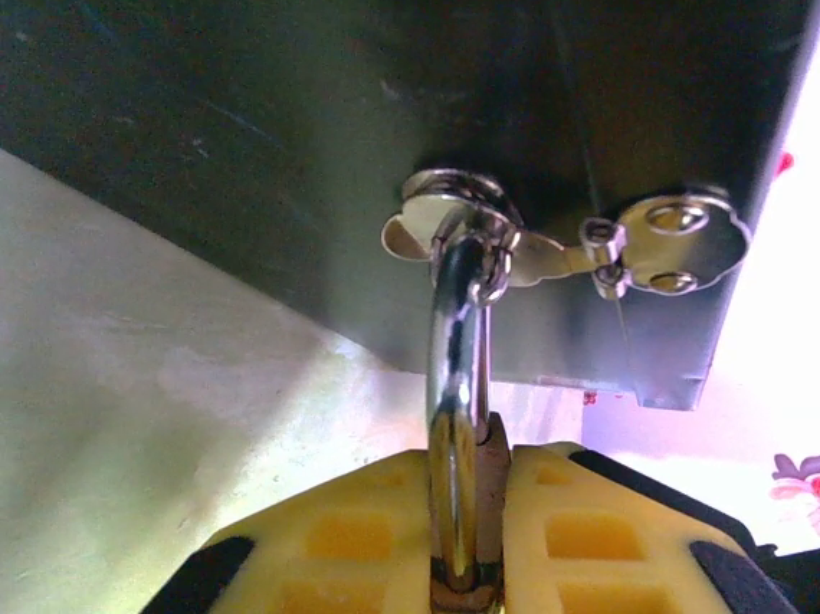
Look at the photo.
The alignment correction needed for the silver shackle near (458, 341) in the tool frame is zero centimetres to the left and three centimetres up.
To line the gripper up with the hasp near (669, 232) in its own frame, it must move four centimetres up.
